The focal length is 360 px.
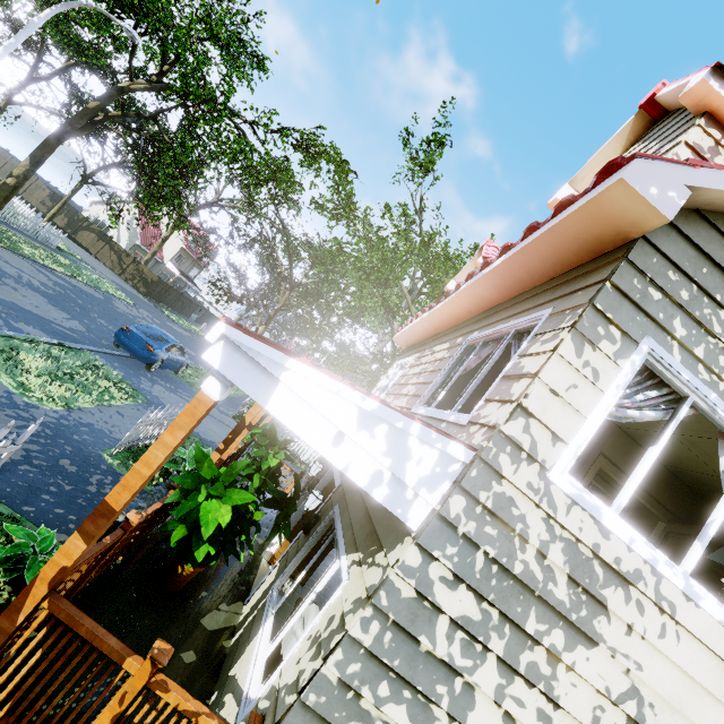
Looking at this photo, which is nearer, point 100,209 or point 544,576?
point 544,576

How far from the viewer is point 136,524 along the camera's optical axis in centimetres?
343

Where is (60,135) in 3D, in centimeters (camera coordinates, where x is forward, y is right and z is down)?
(1491, -1242, -934)

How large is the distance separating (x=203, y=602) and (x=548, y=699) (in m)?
4.16

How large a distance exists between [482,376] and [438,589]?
2109mm

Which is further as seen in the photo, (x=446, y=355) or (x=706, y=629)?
(x=446, y=355)

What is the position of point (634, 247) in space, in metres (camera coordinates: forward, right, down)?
(2.92, 2.20, -0.93)

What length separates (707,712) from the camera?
2.70m

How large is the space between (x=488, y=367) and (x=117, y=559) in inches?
188

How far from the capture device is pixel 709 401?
9.52 ft

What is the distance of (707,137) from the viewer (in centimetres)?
363

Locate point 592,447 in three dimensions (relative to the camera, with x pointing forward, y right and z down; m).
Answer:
(6.02, 3.83, 1.42)

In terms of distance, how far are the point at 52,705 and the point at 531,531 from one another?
3445 mm

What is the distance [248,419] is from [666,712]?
5.32 meters

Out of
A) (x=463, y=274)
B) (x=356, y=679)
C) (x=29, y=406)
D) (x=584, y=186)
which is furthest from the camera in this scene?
(x=463, y=274)

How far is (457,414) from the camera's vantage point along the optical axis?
142 inches

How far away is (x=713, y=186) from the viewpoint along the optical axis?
8.93 feet

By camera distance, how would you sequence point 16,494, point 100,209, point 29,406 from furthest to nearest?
point 100,209 → point 29,406 → point 16,494

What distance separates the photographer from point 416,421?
2615 mm

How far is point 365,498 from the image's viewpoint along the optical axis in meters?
4.07

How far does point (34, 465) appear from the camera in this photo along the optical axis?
5.50m

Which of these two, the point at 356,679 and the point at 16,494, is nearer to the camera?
the point at 356,679

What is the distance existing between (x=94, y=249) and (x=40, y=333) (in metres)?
29.6
